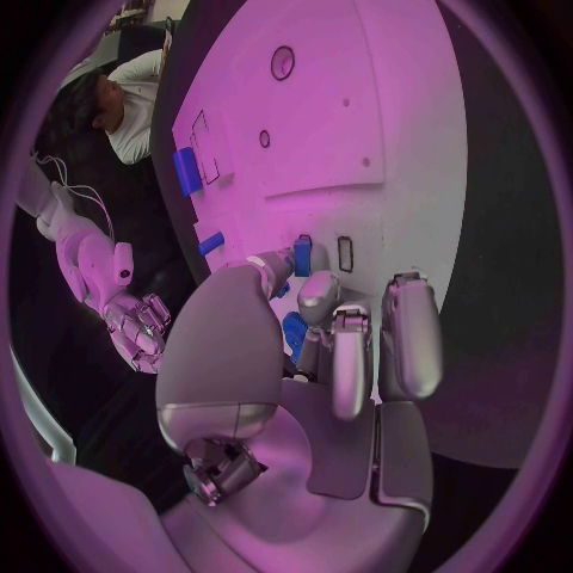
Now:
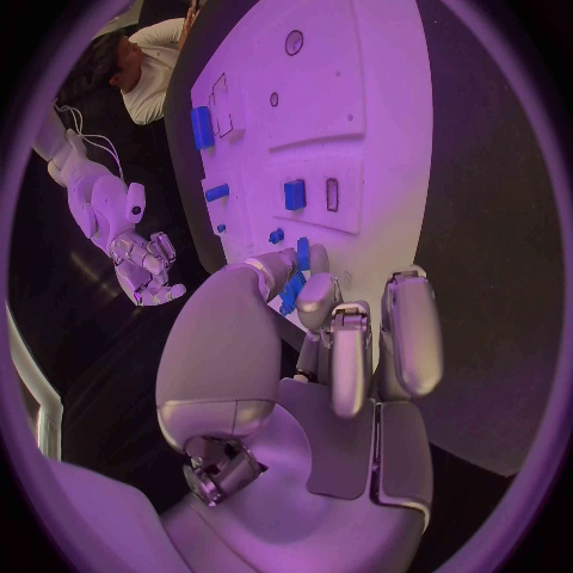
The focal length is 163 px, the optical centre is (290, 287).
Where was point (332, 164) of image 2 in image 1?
[344, 218]
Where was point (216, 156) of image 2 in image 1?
[206, 202]
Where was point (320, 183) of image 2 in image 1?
[330, 240]
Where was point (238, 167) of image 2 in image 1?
[231, 215]
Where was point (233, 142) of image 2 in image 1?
[222, 187]
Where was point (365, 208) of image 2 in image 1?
[385, 267]
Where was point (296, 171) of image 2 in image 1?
[300, 224]
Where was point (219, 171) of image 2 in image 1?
[211, 217]
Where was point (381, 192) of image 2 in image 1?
[403, 250]
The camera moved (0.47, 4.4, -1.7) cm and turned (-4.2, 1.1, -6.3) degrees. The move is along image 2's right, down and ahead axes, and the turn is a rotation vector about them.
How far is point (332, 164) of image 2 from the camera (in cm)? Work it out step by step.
Same point in image 1: (344, 218)
Lens distortion: too large to triangulate
Depth ≈ 12.7 cm
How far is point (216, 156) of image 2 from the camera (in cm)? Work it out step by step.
Same point in image 1: (206, 202)
Lens distortion: too large to triangulate
Depth ≈ 23.9 cm
